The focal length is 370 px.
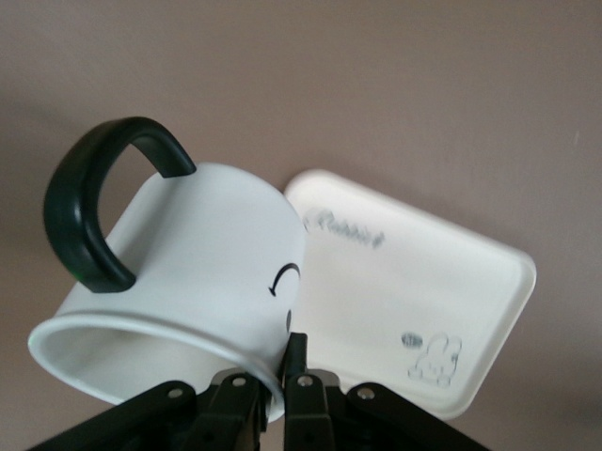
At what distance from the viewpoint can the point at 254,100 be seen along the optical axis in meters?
0.34

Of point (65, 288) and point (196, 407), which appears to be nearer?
point (196, 407)

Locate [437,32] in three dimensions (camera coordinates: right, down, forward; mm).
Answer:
(130, -191, 350)

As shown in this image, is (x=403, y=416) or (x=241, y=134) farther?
(x=241, y=134)

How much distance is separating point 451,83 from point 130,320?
0.37m

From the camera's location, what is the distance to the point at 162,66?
326 mm

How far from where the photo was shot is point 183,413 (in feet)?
0.35

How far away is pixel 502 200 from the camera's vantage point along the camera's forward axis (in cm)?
40.0

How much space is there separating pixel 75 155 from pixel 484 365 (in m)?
0.48

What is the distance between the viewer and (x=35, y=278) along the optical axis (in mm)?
353

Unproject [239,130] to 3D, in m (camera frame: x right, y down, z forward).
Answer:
(-0.062, -0.095, 0.347)

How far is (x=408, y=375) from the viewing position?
0.43 meters

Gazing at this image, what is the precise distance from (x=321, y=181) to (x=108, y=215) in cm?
20.8

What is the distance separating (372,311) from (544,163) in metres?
0.25

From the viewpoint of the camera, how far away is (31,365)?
0.37 m

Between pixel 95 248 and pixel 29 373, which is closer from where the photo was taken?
pixel 95 248

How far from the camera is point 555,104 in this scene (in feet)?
1.25

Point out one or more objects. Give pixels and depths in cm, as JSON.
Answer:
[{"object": "cream tray", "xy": [414, 283], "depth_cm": 40.5}, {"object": "counter", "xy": [376, 84], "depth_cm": 35.4}, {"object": "white cup", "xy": [203, 263], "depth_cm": 12.2}]
